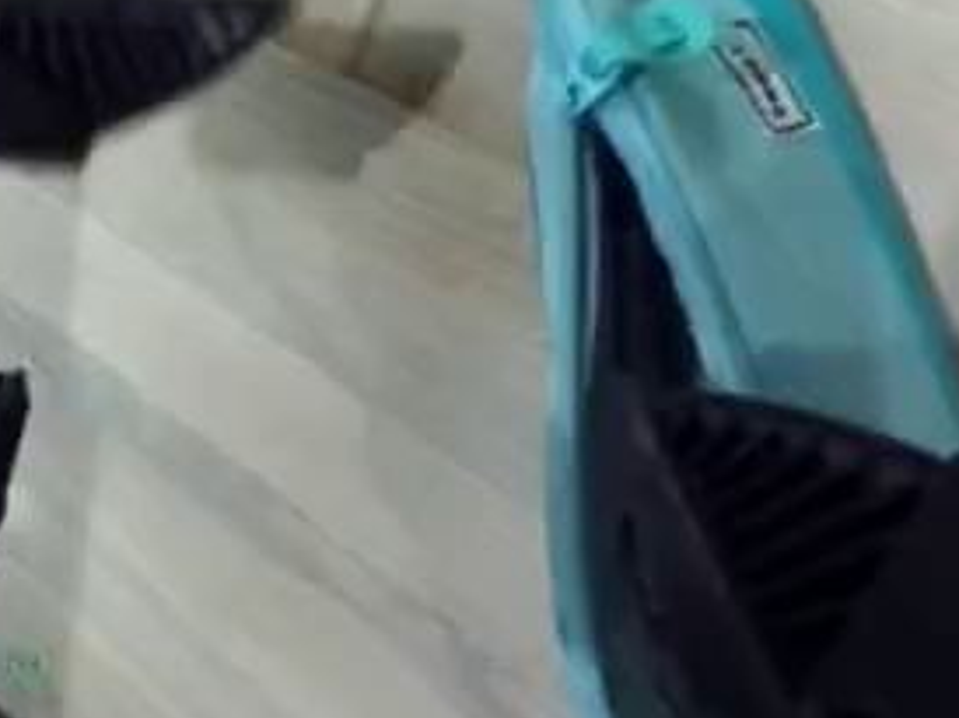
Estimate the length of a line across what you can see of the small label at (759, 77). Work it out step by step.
Real size: about 2.8 cm
Edge pixels: (729, 29), (792, 130)
Apparent size = sqrt((792 - 729)^2 + (130 - 29)^2) = 119 px
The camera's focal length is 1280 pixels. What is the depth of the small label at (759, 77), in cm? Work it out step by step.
Distance = focal length * real size / apparent size = 1280 * 2.8 / 119 = 30.1 cm
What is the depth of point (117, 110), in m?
0.317
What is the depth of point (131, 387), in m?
0.475
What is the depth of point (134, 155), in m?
0.472
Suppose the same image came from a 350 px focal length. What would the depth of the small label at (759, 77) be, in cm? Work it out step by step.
Distance = focal length * real size / apparent size = 350 * 2.8 / 119 = 8.2 cm
